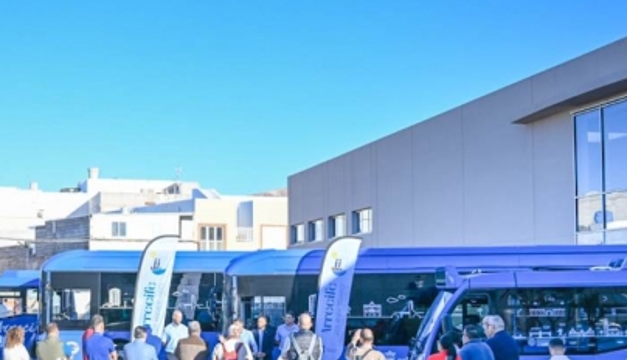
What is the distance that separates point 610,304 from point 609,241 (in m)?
7.42

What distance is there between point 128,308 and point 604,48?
42.5 feet

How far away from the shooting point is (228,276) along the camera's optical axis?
2301 centimetres

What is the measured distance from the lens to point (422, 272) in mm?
21267

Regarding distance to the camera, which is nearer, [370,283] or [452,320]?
[452,320]

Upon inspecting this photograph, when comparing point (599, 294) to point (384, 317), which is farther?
point (384, 317)

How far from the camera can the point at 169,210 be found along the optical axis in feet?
213

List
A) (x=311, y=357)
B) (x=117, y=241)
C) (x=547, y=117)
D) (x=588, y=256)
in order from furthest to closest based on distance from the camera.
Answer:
(x=117, y=241)
(x=547, y=117)
(x=588, y=256)
(x=311, y=357)

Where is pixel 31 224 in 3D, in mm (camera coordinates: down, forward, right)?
(3529, 77499, -22613)

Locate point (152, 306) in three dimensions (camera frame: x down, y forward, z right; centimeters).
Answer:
(240, 1842, -304)

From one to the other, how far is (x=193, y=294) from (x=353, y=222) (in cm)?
1497

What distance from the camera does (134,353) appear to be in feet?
43.2

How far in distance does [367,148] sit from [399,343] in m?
17.0

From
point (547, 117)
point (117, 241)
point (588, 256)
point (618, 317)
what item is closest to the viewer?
point (618, 317)

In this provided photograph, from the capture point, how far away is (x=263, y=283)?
22663 mm

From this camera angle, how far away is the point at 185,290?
23.8 metres

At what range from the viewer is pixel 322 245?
4040cm

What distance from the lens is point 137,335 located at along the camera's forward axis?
13.2m

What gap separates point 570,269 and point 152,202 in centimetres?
6201

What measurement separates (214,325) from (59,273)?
4.06 m

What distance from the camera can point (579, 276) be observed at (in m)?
17.2

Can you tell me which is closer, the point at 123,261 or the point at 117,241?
the point at 123,261

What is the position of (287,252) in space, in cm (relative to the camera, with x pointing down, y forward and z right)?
(170, 2320, -61)
